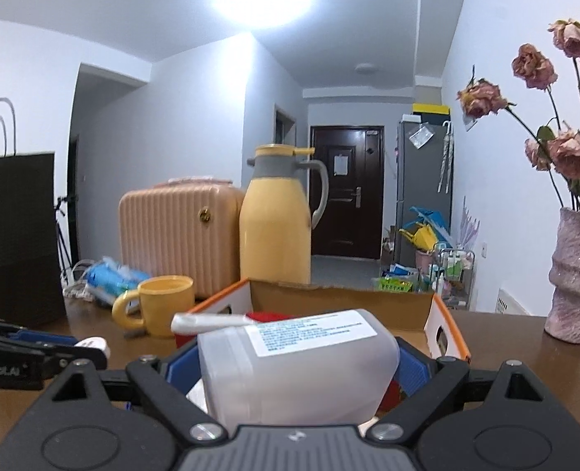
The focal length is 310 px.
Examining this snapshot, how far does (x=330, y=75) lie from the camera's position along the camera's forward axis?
3.94 metres

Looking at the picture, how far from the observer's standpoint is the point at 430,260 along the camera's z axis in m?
2.33

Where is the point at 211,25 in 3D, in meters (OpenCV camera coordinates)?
(-0.792, -2.156, 2.525)

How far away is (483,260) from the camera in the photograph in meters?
1.61

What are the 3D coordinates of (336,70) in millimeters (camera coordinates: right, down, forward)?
(613, -2279, 3764)

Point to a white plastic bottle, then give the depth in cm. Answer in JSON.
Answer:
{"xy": [297, 367], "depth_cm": 9.6}

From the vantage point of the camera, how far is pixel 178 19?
2311mm

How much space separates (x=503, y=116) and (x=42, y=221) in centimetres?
186.7

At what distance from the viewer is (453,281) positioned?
6.092ft

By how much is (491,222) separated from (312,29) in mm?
2562

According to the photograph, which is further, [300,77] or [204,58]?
[300,77]

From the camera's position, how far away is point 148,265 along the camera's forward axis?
638 mm

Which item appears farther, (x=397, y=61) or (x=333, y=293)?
(x=397, y=61)

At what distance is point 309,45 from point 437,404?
12.341ft

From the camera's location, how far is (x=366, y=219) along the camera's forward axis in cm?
468.7

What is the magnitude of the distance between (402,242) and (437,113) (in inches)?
56.25

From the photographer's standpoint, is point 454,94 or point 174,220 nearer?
point 174,220

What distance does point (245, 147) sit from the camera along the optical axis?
2.95 meters
